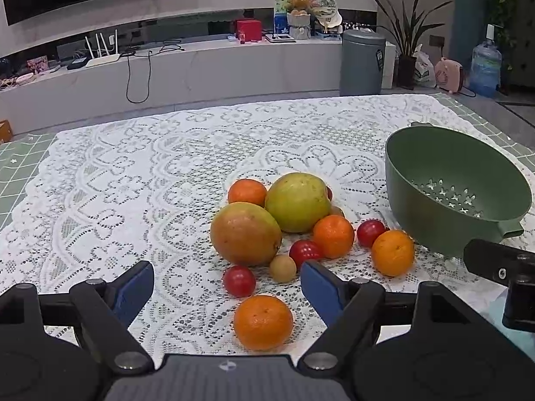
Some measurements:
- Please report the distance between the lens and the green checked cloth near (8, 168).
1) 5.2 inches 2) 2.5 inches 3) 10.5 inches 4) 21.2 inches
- 4)
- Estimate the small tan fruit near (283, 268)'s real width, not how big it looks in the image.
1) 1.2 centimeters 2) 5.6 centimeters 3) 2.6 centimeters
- 3)
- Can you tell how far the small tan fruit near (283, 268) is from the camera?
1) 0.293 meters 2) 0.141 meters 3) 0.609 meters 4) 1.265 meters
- 1)
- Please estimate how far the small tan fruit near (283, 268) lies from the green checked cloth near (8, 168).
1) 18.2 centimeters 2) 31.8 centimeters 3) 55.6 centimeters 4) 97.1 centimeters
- 3)
